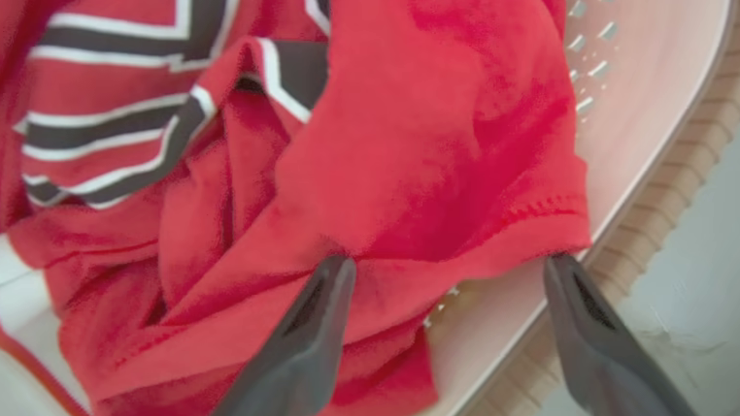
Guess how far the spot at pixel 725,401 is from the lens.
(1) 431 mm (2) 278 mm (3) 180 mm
(2) 278 mm
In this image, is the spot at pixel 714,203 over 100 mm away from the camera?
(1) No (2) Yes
(2) Yes
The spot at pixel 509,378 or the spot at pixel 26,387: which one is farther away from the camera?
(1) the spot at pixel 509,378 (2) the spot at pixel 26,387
(2) the spot at pixel 26,387
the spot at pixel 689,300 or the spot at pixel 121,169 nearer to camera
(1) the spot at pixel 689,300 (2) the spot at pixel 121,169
(2) the spot at pixel 121,169
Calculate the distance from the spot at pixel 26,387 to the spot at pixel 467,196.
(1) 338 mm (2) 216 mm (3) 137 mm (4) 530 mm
(3) 137 mm
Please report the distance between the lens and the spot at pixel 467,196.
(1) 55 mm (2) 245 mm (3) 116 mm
(3) 116 mm
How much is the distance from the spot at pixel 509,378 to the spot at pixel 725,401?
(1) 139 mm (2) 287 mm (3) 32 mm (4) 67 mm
(2) 287 mm
